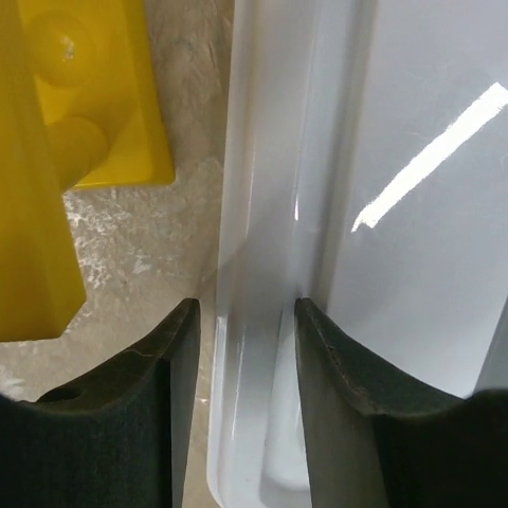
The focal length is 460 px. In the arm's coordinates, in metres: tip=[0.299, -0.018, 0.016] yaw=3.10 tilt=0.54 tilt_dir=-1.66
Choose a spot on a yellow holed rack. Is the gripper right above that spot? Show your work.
Yellow holed rack: pixel (1, 90)
Spot straight below the gripper: (246, 308)
Offset right in the picture ≈ -0.027 m
Offset up in the picture ≈ 0.066 m
Picture right, in the arm's axes = (cos(yaw), sin(yaw)) = (cos(3.10), sin(3.10)) = (-0.999, 0.042)
Picture up, in the arm's axes = (-sin(yaw), cos(yaw)) = (-0.042, -0.999)
Move = offset right × picture right + offset up × picture up = -0.027 × (-0.999, 0.042) + 0.066 × (-0.042, -0.999) = (0.024, -0.067) m
New position = tip + move = (0.299, -0.018) + (0.024, -0.067) = (0.323, -0.085) m
Distance to move = √(0.024² + (-0.067)²) = 0.071 m
Lined up (within 0.02 m)? 0.071 ≥ 0.02, so no
